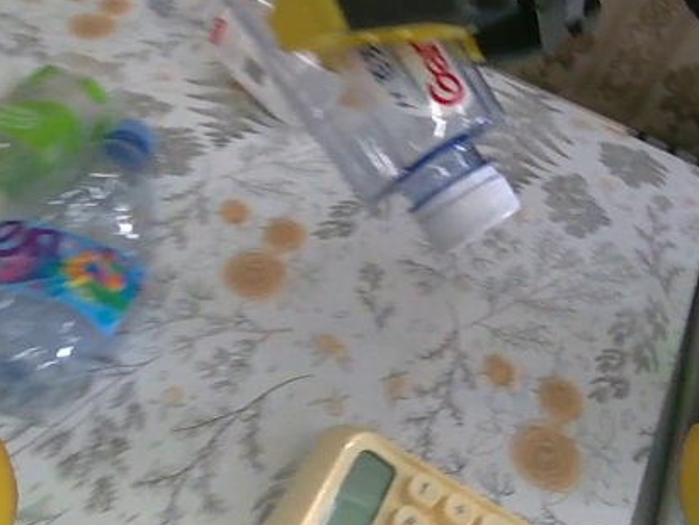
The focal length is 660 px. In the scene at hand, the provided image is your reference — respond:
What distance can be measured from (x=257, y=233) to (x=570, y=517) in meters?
0.250

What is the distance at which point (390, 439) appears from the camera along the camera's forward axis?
367 millimetres

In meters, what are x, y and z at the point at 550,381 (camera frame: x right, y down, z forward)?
(0.122, 0.072, 0.411)

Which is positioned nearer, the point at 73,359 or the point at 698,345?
the point at 73,359

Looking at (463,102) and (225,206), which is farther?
(225,206)

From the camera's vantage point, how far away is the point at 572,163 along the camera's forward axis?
557 millimetres

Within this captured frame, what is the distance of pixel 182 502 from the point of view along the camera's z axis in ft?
1.068

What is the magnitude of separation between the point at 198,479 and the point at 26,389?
103 mm

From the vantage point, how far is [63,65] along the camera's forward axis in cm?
52.0

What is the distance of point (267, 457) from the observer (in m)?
0.347

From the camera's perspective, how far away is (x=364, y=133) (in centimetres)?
21.0

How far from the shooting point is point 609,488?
1.224 feet

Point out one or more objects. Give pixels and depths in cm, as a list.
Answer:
- white cap [468, 203]: 20.7 cm

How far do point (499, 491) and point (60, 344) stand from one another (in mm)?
240

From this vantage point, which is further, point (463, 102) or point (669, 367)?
point (669, 367)

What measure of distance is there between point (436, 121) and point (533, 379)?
25.2cm

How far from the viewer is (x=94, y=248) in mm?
353

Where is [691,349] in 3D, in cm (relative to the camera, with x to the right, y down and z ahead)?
(22.7, 5.7, 44.8)
